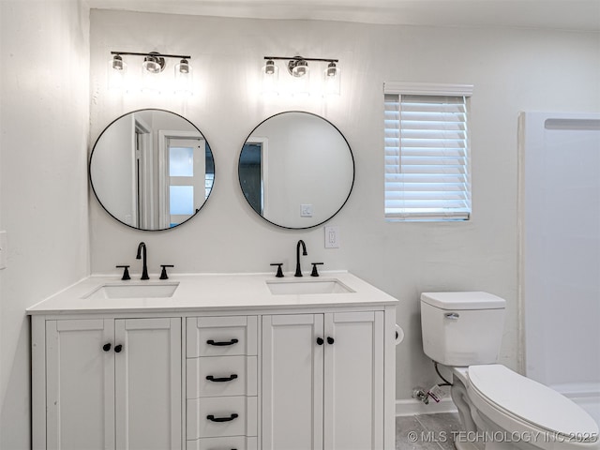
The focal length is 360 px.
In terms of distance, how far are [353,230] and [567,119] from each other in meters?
1.51

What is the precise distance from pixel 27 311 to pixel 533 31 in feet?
9.98

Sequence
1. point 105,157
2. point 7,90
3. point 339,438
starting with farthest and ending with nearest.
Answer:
point 105,157
point 339,438
point 7,90

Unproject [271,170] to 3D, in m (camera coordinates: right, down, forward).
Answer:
(-0.16, -0.32, 2.07)

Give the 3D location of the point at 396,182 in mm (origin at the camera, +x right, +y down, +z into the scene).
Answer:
(585, -260, 2197)

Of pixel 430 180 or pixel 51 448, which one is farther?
pixel 430 180

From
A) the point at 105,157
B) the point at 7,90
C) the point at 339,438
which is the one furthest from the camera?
the point at 105,157

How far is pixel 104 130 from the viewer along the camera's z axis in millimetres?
1971

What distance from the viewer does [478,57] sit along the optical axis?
2215 mm

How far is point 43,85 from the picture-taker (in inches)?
57.3

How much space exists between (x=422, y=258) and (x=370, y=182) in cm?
56

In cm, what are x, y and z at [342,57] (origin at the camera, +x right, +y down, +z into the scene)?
(25, -99, 212)

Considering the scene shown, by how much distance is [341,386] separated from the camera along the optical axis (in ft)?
5.00

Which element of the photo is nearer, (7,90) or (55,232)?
(7,90)

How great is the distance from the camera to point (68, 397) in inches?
55.0

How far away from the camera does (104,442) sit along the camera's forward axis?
1410mm

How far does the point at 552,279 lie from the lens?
2.22 metres

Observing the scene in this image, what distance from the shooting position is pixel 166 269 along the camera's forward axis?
80.2 inches

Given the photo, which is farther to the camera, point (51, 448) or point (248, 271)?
point (248, 271)

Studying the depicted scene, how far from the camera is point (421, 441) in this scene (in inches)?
75.5

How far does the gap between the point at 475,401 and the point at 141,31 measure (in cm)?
254

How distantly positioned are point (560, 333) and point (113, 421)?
8.07ft

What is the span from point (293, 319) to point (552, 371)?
1794mm
